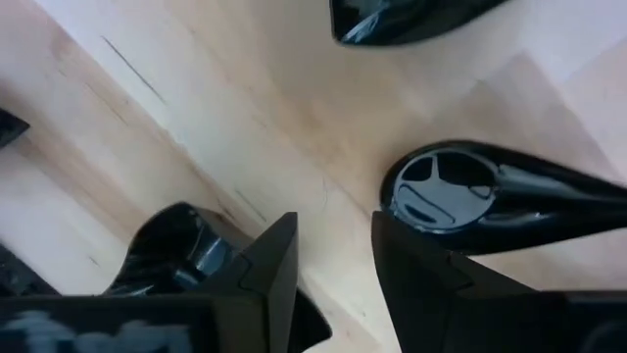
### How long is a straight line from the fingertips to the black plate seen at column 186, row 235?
6.0 centimeters.

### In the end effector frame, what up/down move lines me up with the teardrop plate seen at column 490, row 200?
0.1 centimeters up.

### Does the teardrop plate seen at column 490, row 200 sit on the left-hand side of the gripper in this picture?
No.

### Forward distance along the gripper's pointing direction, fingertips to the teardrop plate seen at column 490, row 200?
1.9 centimeters.

